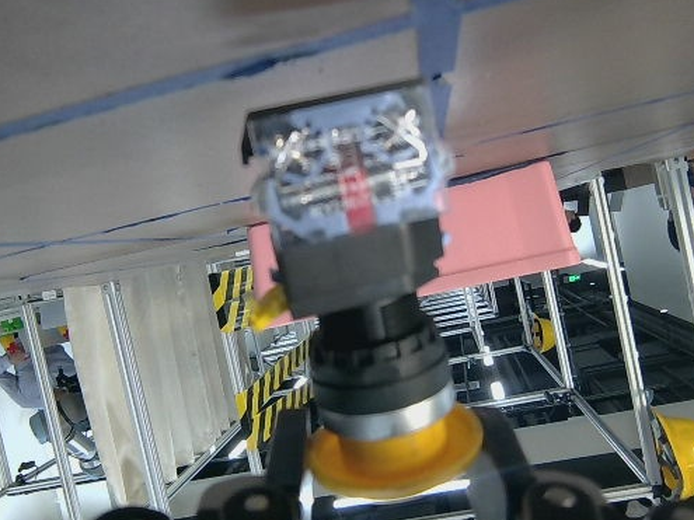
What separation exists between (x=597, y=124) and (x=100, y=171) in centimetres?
32.8

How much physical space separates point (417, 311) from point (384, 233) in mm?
21

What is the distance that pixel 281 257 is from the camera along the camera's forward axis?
118 millimetres

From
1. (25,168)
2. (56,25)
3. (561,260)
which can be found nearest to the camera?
(56,25)

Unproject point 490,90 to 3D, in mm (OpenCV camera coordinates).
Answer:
(53, -62, 243)

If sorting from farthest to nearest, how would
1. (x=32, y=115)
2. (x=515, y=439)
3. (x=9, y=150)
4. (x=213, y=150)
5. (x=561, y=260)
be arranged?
(x=561, y=260) > (x=213, y=150) > (x=9, y=150) > (x=32, y=115) > (x=515, y=439)

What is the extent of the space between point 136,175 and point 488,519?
19.2 cm

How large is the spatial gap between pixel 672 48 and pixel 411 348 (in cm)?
17.7

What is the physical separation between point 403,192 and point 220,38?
4.9cm

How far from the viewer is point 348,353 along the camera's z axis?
0.414 feet

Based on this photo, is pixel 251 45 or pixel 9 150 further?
pixel 9 150

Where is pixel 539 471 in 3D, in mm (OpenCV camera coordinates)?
(35, 38, 118)

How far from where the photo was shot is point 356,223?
117 millimetres

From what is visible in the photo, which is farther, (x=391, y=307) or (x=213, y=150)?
(x=213, y=150)

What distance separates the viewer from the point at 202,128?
207 mm

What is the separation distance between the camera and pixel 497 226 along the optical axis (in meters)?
0.617

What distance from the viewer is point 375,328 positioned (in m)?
0.126

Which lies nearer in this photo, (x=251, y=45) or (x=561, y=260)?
(x=251, y=45)

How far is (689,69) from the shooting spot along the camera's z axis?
0.943 feet

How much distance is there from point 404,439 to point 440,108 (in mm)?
162

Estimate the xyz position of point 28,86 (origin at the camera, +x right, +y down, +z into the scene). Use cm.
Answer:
(-6.5, -3.6, 13.5)

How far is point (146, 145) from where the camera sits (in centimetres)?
21.4

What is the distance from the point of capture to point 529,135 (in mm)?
414
